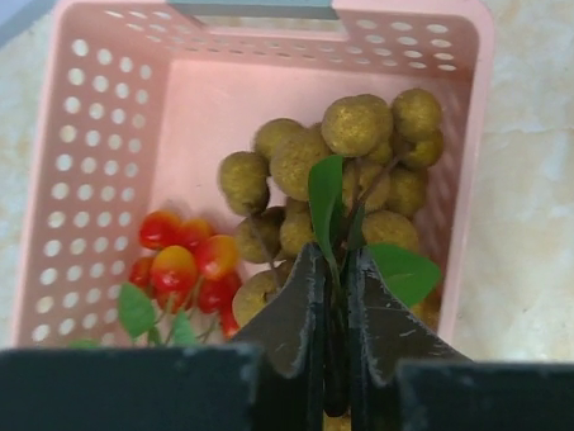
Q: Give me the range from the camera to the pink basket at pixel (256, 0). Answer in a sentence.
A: In this image, the depth of the pink basket at pixel (256, 0) is roughly 0.207 metres.
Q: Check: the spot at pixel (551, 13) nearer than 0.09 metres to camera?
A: No.
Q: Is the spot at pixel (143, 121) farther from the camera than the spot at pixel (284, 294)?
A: Yes.
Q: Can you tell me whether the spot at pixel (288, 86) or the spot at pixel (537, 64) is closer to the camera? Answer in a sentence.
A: Checking the spot at pixel (288, 86) against the spot at pixel (537, 64), the one with less depth is the spot at pixel (537, 64).
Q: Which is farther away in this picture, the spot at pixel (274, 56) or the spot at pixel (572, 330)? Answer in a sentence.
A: Given the spot at pixel (274, 56) and the spot at pixel (572, 330), the farther one from the lens is the spot at pixel (274, 56).
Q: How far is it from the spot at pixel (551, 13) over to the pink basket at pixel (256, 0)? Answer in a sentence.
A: As the crow flies, the spot at pixel (551, 13) to the pink basket at pixel (256, 0) is 0.149 metres.
